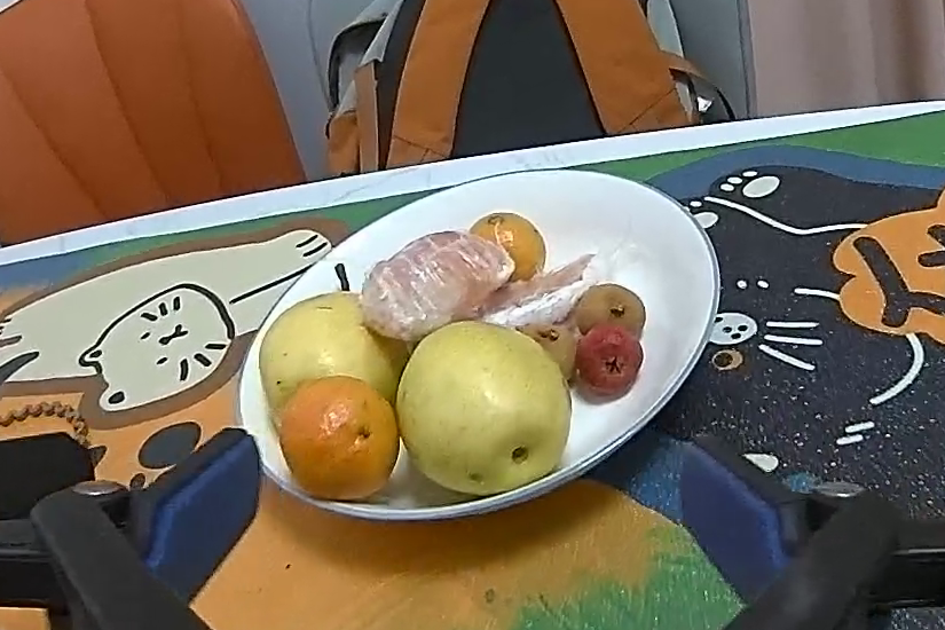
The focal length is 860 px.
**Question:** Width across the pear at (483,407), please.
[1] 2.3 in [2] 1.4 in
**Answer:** [1] 2.3 in

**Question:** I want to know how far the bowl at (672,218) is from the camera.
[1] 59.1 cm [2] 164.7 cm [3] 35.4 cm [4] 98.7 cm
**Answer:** [3] 35.4 cm

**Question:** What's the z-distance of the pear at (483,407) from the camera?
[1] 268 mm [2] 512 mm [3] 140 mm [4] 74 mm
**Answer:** [1] 268 mm

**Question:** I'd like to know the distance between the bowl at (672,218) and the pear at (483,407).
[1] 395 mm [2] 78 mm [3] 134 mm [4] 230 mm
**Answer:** [3] 134 mm

